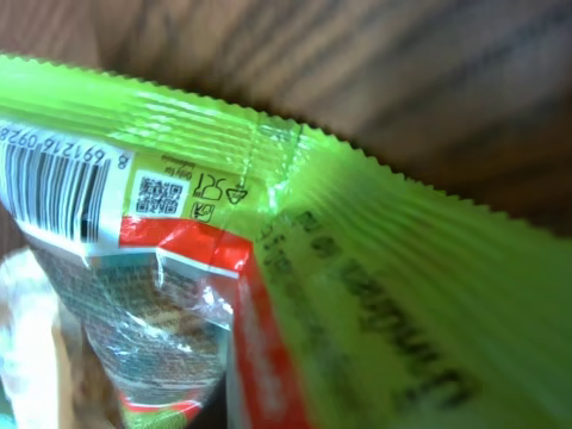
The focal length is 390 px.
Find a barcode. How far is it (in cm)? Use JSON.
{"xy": [49, 185], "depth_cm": 7.8}
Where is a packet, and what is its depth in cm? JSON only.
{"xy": [248, 266], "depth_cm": 8.0}
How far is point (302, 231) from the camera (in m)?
0.075
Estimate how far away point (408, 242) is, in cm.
6.4
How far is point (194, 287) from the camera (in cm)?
8.7
